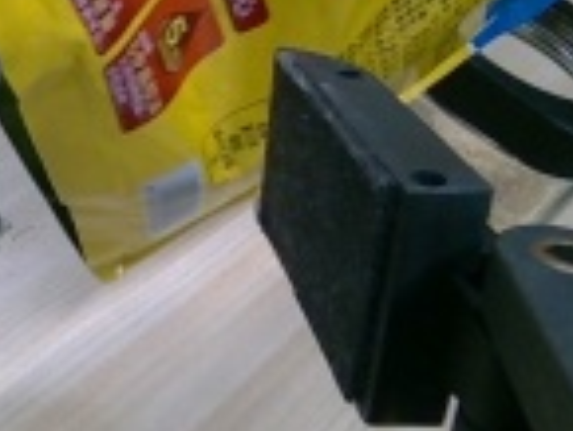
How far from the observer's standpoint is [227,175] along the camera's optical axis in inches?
6.24

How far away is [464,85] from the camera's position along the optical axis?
244 mm

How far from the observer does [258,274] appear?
27.3 cm

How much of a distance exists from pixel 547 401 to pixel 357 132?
3.3 cm

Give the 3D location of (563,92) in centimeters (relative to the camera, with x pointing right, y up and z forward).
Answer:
(8.2, 3.8, 28.7)

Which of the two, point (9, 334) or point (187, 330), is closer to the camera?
point (9, 334)

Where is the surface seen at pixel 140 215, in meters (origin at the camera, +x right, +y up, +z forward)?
(-0.026, 0.000, 0.154)

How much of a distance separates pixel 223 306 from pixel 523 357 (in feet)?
0.620

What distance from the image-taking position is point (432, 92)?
0.823 ft

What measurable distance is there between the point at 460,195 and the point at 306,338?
18.4cm

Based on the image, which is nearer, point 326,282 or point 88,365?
point 326,282

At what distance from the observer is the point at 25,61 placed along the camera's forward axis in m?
0.127

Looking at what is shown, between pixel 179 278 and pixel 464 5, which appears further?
pixel 179 278

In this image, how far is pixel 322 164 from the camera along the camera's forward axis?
9.6 centimetres

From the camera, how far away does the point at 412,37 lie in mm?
172

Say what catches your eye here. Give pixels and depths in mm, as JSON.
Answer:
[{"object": "jar", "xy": [567, 61], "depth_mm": 292}]

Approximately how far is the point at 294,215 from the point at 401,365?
0.023m

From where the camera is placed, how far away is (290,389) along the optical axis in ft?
0.817
